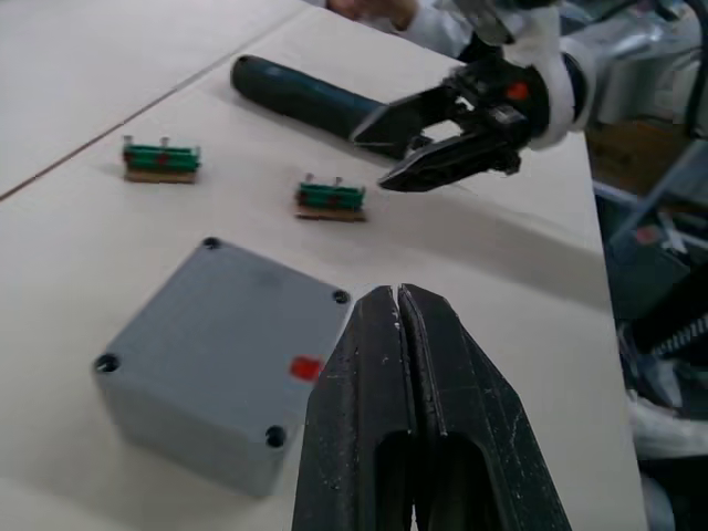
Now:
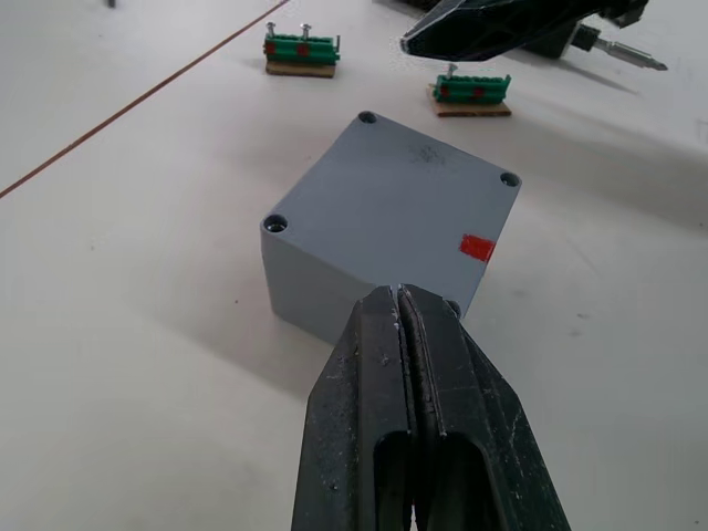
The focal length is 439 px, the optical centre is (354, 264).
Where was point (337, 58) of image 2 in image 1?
[197, 165]
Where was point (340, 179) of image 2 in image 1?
[179, 311]
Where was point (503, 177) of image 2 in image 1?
[336, 294]
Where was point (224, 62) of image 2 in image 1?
[79, 169]
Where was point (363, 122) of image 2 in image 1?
[207, 247]
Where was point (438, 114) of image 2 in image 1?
[298, 216]
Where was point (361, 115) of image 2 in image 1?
[206, 240]
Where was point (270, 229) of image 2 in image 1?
[102, 369]
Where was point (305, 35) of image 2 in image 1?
[164, 146]
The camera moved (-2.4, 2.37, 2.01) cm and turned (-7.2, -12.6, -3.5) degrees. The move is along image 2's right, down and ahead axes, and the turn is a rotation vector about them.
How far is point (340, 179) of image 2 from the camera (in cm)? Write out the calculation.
In image 1: (179, 311)
Lens distortion: small
Corrected for the turn = (179, 311) rotated by (7.2, 12.6, 3.5) degrees = (283, 247)
Disparity in y = 247 − 179 = 68 px
Pixels from centre = 247 − 264 = -17 px
Depth = (focal length × move down − pixels from centre × move ahead) ÷ disparity = (439 × 2.37 − (-17) × 2.01) ÷ 68 = (1040.43 − (-34.17)) ÷ 68 = 1074.6 ÷ 68 = 15.8 cm
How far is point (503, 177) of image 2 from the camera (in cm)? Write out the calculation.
In image 1: (336, 294)
Lens distortion: small
Corrected for the turn = (336, 294) rotated by (7.2, 12.6, 3.5) degrees = (433, 240)
Disparity in x = 433 − 503 = -70 px
Pixels from centre = 433 − 354 = 79 px
Depth = (focal length × move right − pixels from centre × move ahead) ÷ disparity = (439 × (-2.4) − 79 × 2.01) ÷ (-70) = (-1053.6 − 158.79) ÷ (-70) = -1212.39 ÷ (-70) = 17.3 cm
